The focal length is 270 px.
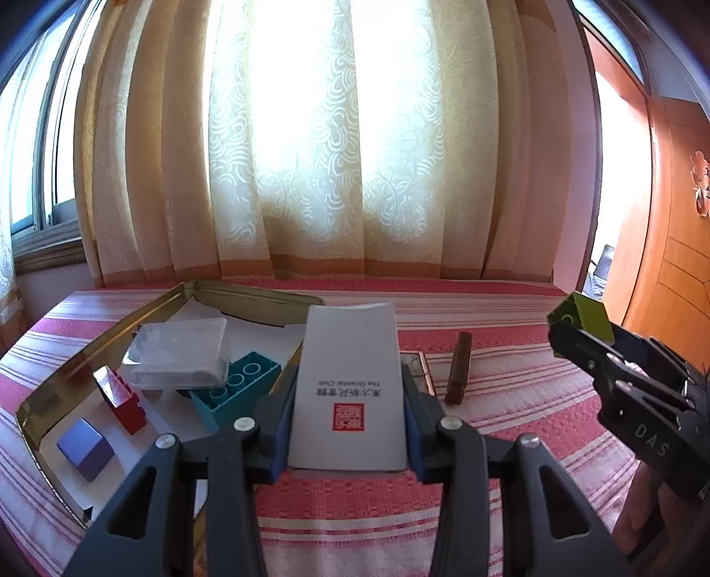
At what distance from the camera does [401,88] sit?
1.080 feet

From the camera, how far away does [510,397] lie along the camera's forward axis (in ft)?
0.740

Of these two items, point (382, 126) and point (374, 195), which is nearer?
point (382, 126)

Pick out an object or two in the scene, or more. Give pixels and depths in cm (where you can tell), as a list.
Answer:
- teal brick [235, 391]: 16.4 cm
- curtain [333, 156]: 36.7 cm
- open tin [40, 400]
- striped cloth [510, 400]: 22.2 cm
- white box [349, 391]: 9.6 cm

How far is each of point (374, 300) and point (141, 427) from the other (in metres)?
0.347

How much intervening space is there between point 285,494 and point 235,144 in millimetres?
422

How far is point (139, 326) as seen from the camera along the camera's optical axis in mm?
234

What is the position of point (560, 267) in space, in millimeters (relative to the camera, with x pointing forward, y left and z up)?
(609, -626, 106)

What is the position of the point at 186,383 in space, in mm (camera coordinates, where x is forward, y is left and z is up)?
(151, 106, -53)

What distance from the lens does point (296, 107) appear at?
1.108 feet

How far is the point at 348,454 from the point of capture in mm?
81

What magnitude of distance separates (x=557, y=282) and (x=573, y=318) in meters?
0.712

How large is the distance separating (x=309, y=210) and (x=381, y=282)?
17.9 cm

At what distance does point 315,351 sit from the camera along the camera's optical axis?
0.109 meters

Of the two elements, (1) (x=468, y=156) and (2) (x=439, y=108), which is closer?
(2) (x=439, y=108)

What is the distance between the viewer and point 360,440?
84 millimetres

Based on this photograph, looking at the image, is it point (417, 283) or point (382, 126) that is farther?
point (417, 283)

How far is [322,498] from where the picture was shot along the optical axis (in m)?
0.140
